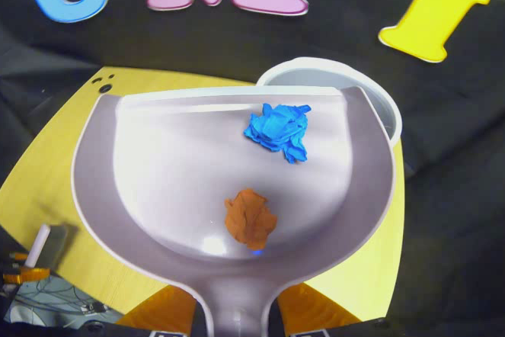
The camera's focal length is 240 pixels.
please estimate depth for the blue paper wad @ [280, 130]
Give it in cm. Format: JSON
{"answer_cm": 16.0}

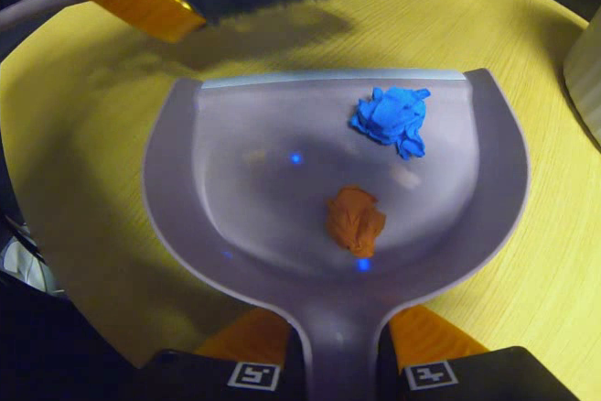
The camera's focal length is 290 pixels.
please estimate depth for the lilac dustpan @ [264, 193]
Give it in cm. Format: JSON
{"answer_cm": 15.5}

